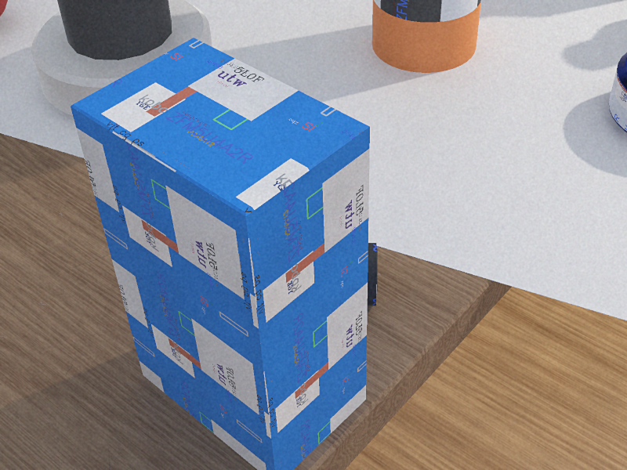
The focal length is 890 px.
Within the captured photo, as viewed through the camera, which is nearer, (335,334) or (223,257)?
(223,257)

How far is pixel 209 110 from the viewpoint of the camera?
0.32m

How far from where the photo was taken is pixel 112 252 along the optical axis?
378mm

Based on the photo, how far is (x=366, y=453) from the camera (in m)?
1.20

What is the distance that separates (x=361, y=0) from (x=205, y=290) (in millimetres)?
428

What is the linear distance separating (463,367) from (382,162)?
80.2 centimetres

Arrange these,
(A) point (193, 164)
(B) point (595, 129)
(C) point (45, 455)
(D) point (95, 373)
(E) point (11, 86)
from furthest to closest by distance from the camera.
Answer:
(E) point (11, 86) > (B) point (595, 129) > (D) point (95, 373) > (C) point (45, 455) > (A) point (193, 164)

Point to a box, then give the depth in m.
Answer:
[237, 245], 0.295 m

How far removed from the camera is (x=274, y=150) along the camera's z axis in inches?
11.93

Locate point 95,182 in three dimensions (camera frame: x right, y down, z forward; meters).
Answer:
(-0.086, -0.021, 0.349)

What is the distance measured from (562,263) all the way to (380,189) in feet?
0.38

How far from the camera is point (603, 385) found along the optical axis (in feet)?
4.16

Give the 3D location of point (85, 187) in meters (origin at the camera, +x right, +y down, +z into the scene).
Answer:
(-0.141, -0.029, 0.546)

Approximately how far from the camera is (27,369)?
445mm

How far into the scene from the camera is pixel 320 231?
32.0cm

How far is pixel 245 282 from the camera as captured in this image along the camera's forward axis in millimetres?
306

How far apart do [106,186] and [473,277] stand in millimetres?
220

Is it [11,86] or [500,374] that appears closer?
[11,86]
